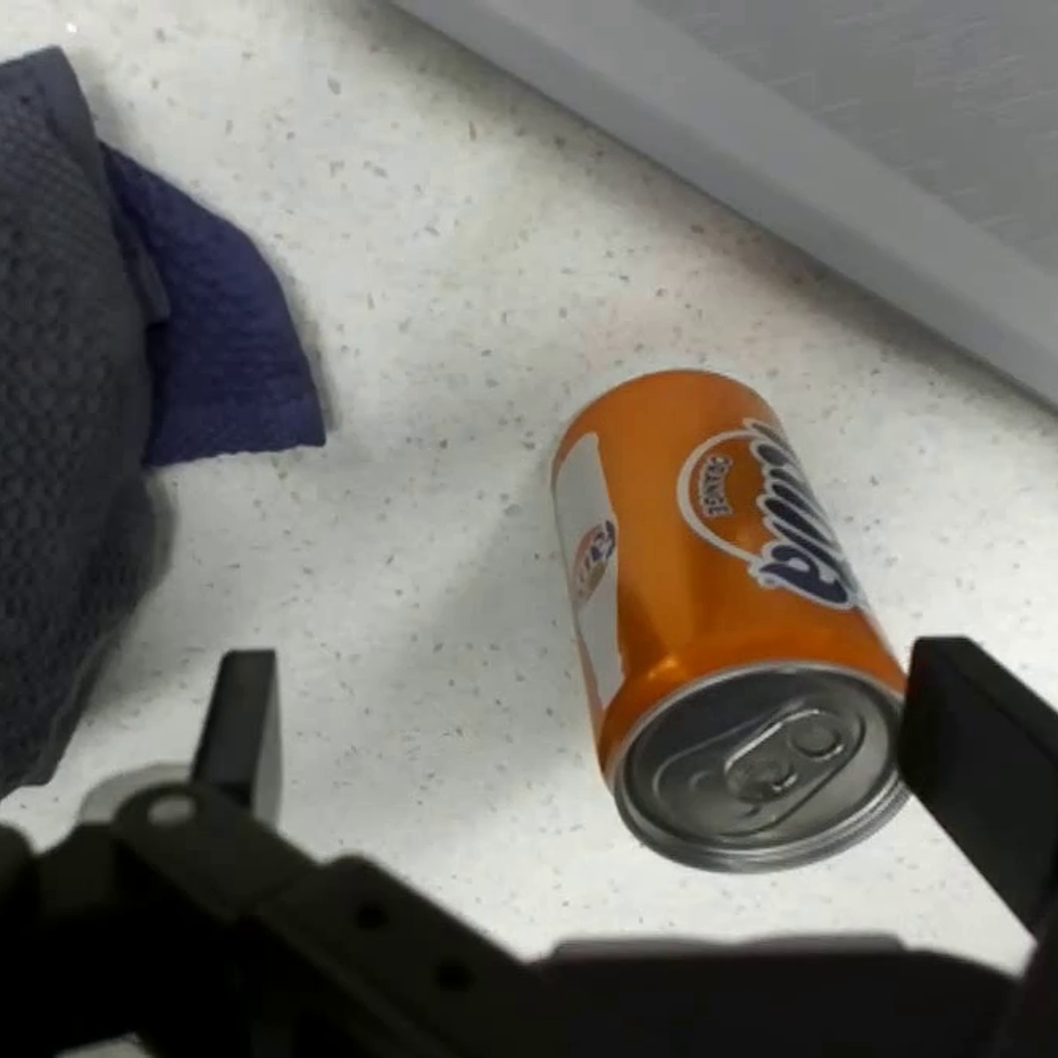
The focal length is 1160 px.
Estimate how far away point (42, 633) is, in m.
0.235
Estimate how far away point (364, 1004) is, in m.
0.081
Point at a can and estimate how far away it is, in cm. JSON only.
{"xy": [741, 669], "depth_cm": 19.3}
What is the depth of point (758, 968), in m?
0.092
